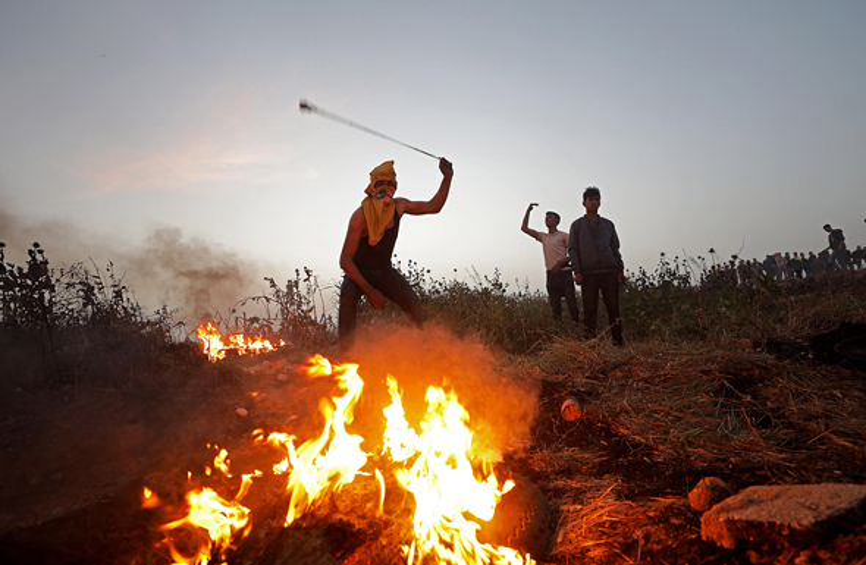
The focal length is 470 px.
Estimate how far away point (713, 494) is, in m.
2.328
